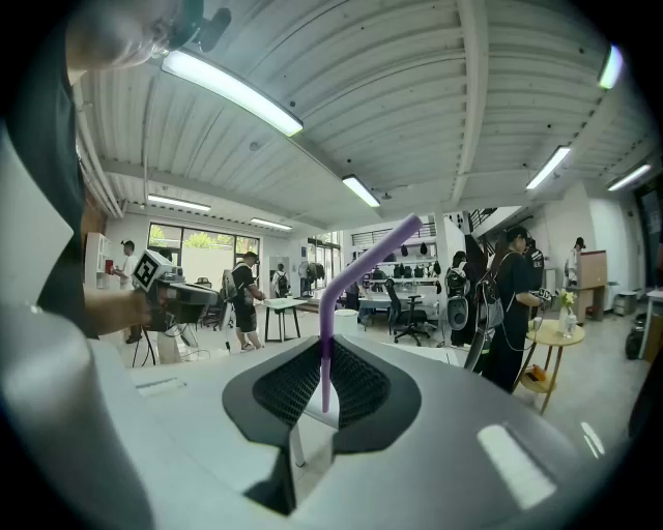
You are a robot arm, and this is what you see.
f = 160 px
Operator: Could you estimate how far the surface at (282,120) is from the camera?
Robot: 1.02 metres
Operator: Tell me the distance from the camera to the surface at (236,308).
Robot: 2.12 metres
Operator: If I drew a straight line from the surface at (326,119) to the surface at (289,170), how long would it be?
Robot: 1.08 metres
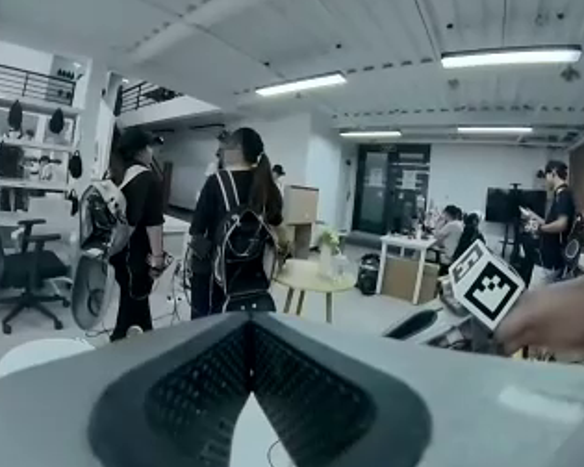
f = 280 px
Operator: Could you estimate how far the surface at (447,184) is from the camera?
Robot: 4.89 metres
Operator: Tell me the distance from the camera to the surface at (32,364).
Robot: 0.23 metres
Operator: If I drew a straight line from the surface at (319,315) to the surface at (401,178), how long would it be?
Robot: 3.25 metres
